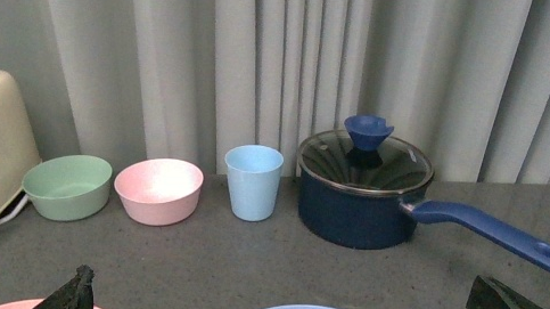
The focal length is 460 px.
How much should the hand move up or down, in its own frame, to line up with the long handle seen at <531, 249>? Go 7.4 in down.
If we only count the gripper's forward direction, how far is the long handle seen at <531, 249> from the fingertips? About 10.0 in, forward only.
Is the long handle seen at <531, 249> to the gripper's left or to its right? It's right for the long handle seen at <531, 249>.
